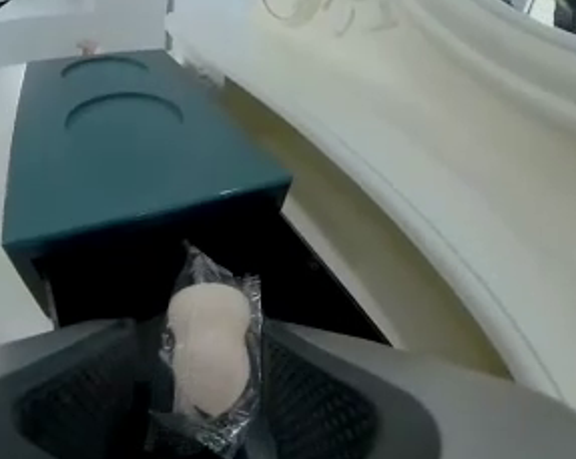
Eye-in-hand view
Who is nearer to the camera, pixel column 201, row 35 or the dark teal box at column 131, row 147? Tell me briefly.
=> the dark teal box at column 131, row 147
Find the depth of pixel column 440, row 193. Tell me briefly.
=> About 17 cm.
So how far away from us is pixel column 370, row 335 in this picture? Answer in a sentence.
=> It's roughly 15 cm from the lens.
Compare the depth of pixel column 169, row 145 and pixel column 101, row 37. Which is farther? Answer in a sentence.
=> Pixel column 101, row 37 is deeper.
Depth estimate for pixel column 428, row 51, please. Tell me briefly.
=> About 21 cm.
